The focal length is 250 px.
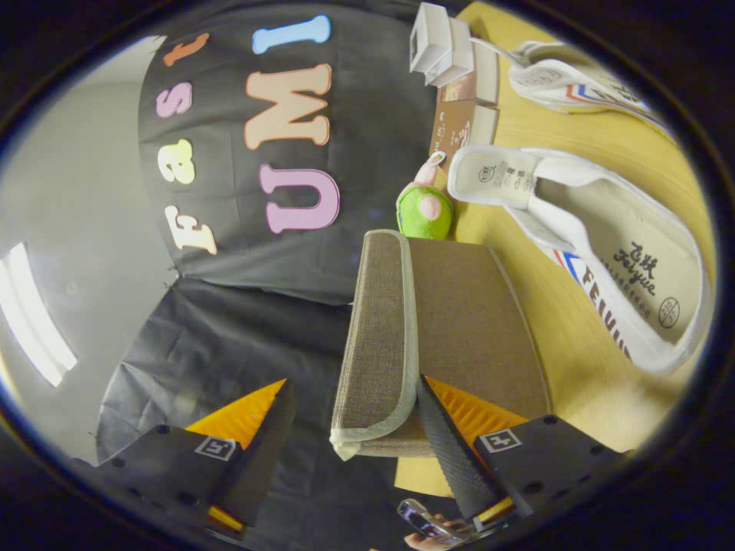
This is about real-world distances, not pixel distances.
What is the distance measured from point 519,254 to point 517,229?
1.44 inches

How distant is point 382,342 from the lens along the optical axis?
15.9 centimetres

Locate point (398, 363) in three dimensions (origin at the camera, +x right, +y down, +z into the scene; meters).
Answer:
(0.020, 0.062, 0.146)

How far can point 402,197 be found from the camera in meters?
0.48

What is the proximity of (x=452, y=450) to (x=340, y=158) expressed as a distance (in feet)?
2.91

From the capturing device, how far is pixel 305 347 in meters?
0.94

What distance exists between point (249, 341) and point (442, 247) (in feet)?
3.11

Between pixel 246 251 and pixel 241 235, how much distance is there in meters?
0.10

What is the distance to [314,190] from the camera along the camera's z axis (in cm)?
85.4

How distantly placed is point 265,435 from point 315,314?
1.05m

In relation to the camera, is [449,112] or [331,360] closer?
[449,112]

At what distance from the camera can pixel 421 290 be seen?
0.22m

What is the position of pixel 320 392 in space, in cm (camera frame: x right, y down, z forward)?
(-16.4, 47.4, 79.1)

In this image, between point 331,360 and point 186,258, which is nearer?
point 331,360

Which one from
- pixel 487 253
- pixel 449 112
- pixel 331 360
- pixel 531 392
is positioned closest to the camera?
pixel 531 392

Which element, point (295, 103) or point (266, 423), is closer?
point (266, 423)

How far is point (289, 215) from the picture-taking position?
3.077 feet

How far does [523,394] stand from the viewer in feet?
0.45

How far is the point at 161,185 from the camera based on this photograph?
0.83m

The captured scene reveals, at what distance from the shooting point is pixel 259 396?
0.11 m

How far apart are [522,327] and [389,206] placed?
0.76m

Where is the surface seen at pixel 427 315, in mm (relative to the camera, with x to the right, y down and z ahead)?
(48, 36, 193)

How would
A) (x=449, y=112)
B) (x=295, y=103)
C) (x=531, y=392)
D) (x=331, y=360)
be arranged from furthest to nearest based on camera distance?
1. (x=331, y=360)
2. (x=295, y=103)
3. (x=449, y=112)
4. (x=531, y=392)
